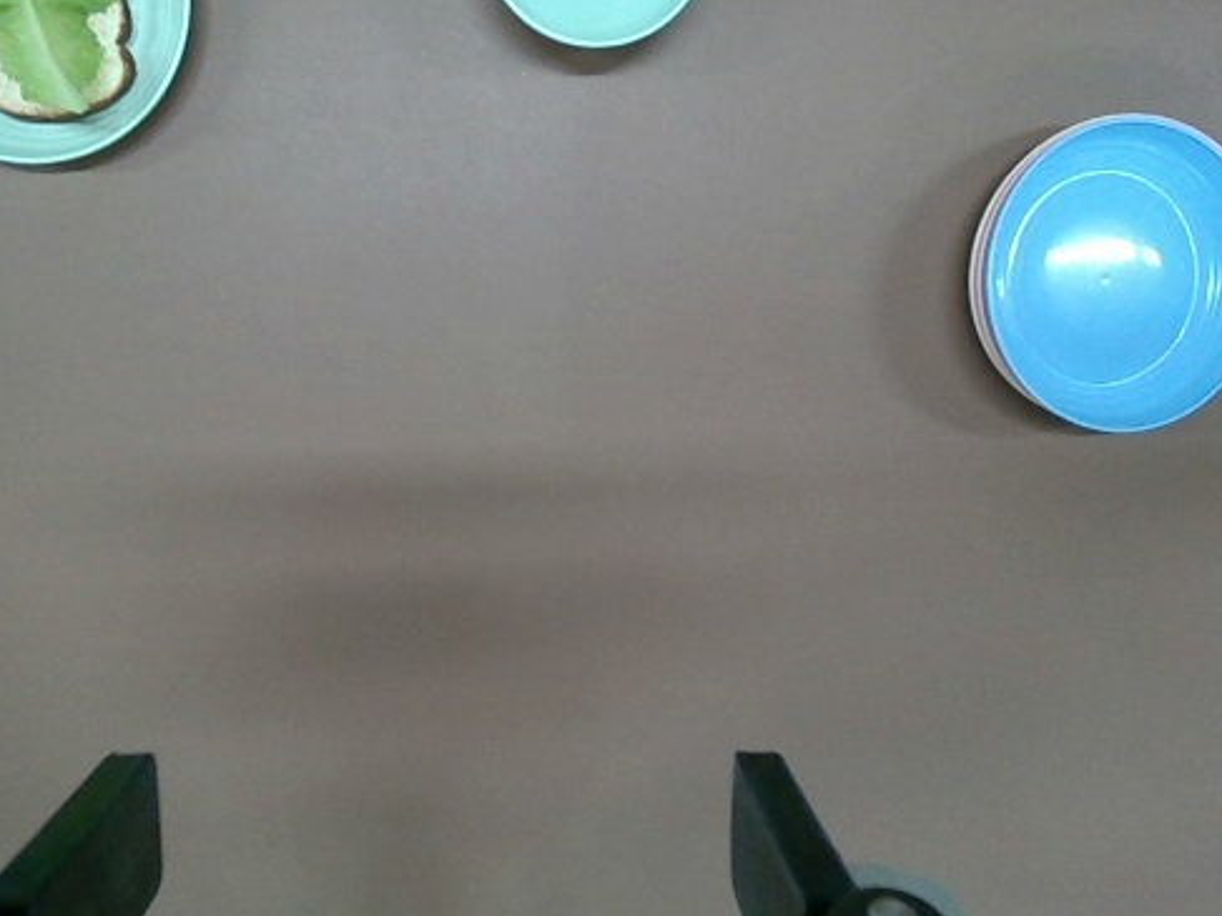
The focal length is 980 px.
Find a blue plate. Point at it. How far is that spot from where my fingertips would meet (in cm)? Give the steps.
Where the fingertips would meet: pixel (448, 775), depth ≈ 16.4 cm
Blue plate: pixel (1130, 244), depth ≈ 62.3 cm
Forward = object depth − fingertip depth = 62.3 − 16.4 = 45.9 cm
Right of the fingertips ≈ 41.1 cm
Down from the fingertips ≈ -16.7 cm
Total distance = √(forward² + right² + down²) = √(45.9² + 41.1² + (-16.7)²) = 63.8 cm
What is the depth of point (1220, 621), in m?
0.685
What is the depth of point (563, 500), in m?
0.653
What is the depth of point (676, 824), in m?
0.697
